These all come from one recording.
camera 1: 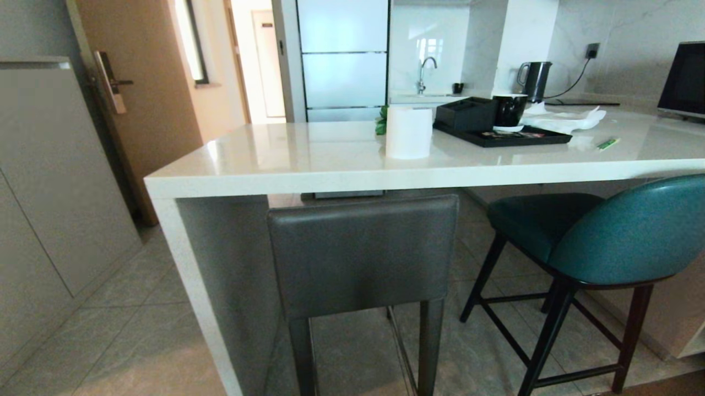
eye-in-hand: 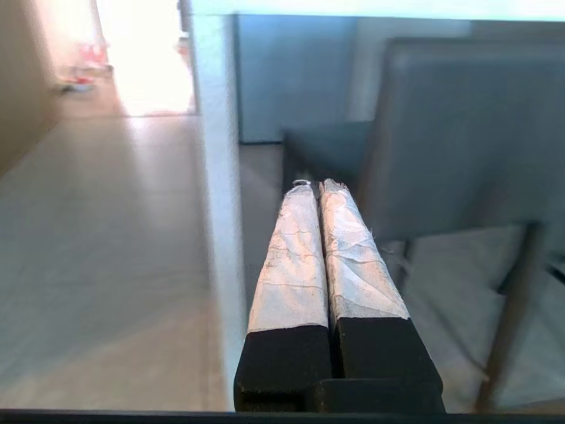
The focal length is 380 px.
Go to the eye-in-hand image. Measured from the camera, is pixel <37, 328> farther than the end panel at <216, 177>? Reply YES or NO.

YES

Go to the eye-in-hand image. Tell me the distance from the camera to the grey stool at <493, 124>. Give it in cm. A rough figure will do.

The grey stool at <493, 124> sits about 48 centimetres away.

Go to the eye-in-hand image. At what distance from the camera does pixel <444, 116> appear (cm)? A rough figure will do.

Its depth is about 46 centimetres.

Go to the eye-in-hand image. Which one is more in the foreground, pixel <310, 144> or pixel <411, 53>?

I'd say pixel <411, 53>.

